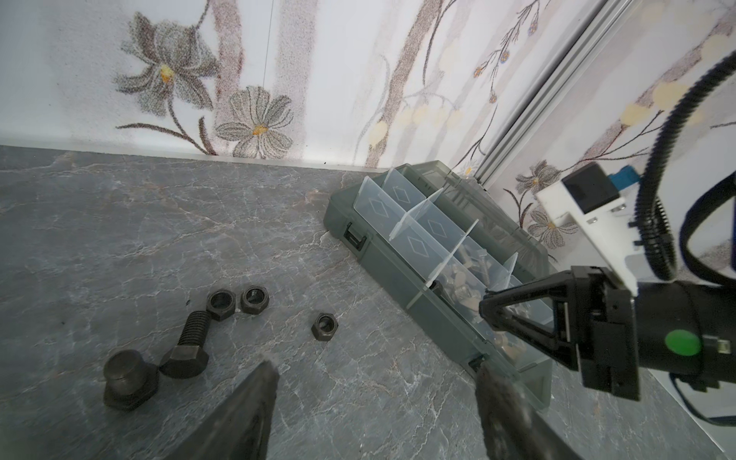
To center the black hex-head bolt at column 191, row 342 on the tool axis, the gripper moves 128 mm left and 60 mm down.
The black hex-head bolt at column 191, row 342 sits 179 mm from the camera.
